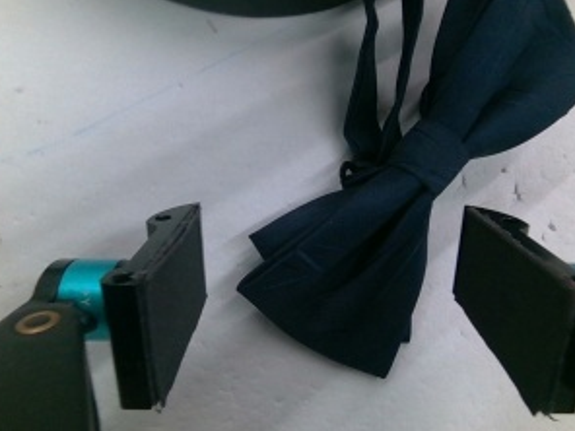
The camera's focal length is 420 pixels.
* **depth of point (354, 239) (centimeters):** 11.0
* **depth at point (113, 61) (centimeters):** 12.5
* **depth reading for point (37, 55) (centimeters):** 12.1
